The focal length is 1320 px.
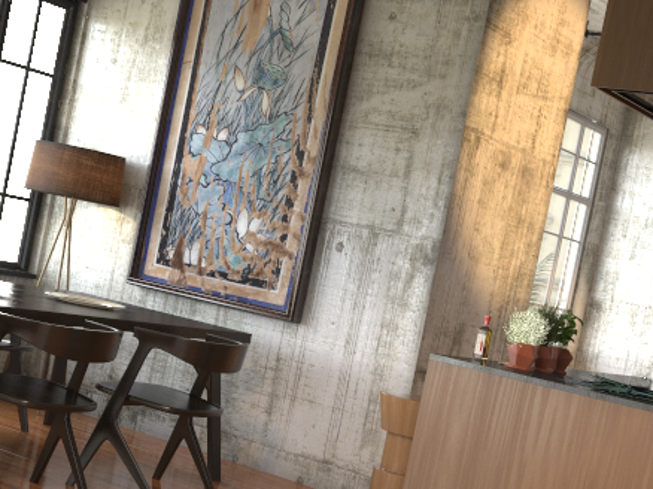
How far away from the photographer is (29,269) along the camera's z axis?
11.0m

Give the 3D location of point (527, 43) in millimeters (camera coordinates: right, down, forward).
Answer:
(1411, -1409, 9424)

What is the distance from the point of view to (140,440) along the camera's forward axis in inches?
383

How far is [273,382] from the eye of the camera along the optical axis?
31.2 ft

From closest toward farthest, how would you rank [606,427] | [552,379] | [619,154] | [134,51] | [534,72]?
[606,427] → [552,379] → [534,72] → [134,51] → [619,154]

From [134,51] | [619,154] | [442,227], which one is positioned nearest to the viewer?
[442,227]

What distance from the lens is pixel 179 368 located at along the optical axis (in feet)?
32.8

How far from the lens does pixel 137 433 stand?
1007 centimetres

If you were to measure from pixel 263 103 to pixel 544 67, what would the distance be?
207cm

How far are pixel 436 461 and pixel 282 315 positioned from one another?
3745 millimetres

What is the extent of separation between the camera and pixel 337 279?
30.5 feet

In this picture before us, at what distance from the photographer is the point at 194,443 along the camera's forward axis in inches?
320

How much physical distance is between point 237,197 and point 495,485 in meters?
4.67

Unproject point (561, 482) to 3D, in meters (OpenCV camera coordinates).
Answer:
(0.96, 0.98, 5.41)

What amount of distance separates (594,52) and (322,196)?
10241 millimetres

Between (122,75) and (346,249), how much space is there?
8.77ft

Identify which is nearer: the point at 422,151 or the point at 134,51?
the point at 422,151

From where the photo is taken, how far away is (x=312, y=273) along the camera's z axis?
9435mm

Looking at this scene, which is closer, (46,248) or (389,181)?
(389,181)

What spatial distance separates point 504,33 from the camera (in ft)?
30.0

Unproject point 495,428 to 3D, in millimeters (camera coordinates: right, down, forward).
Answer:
(719, 784, 5603)

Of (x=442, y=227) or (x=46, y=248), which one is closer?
(x=442, y=227)

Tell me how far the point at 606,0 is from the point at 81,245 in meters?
7.95
